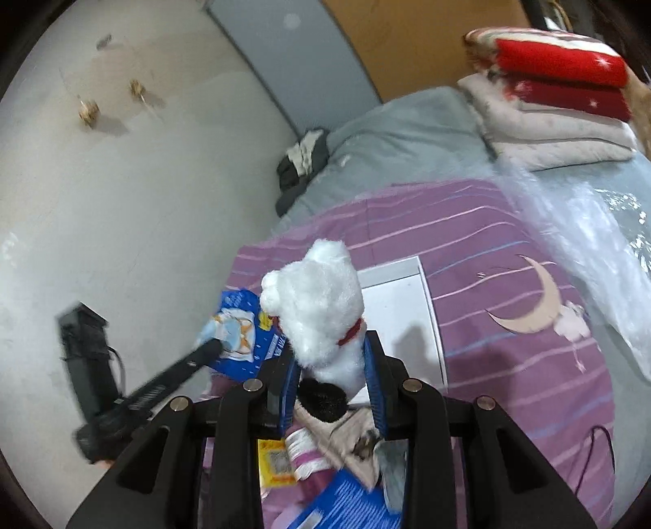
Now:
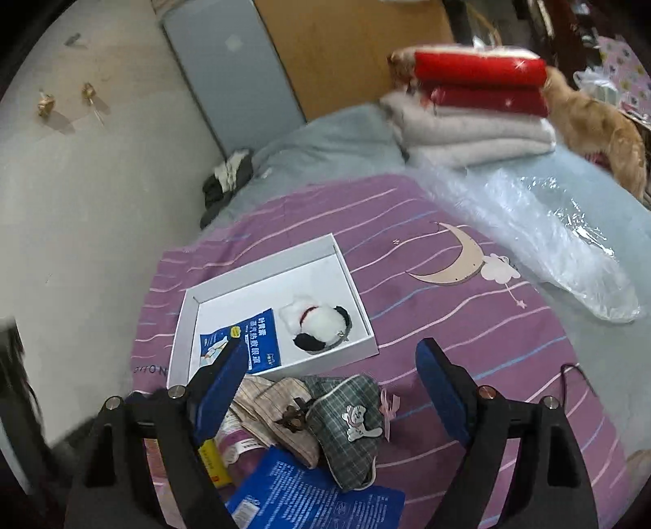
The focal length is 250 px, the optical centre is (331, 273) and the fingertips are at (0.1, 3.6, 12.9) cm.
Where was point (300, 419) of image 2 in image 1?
[368, 450]
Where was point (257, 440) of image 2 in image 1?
[329, 461]
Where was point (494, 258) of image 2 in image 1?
[569, 308]
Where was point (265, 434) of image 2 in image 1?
[337, 459]
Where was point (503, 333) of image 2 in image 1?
[556, 397]
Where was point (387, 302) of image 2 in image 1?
[464, 341]
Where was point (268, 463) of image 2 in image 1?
[336, 483]
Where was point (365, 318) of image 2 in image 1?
[440, 353]
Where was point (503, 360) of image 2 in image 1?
[548, 423]
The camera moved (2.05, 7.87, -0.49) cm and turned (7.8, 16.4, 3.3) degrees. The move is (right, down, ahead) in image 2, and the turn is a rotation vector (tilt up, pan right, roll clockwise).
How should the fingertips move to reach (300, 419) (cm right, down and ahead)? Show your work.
Same point in image 1: (368, 450)
Lens distortion: too large to triangulate
Depth: about 18.8 cm
Right of the camera: about -2.6 cm
Down from the camera: about 12.6 cm
Offset = (right, down, depth) - fingertips = (-2.6, 12.6, 18.8) - (0.1, 3.6, 12.9) = (-2.7, 9.0, 5.9) cm
Between the fingers? no
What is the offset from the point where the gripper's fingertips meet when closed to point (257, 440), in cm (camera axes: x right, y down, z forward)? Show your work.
Same point in image 1: (329, 461)
Lens distortion: too large to triangulate
Depth: about 17.7 cm
Right of the camera: about -6.4 cm
Down from the camera: about 14.7 cm
Offset = (right, down, depth) - fingertips = (-6.4, 14.7, 17.7) - (0.1, 3.6, 12.9) = (-6.5, 11.1, 4.8) cm
Between the fingers? no
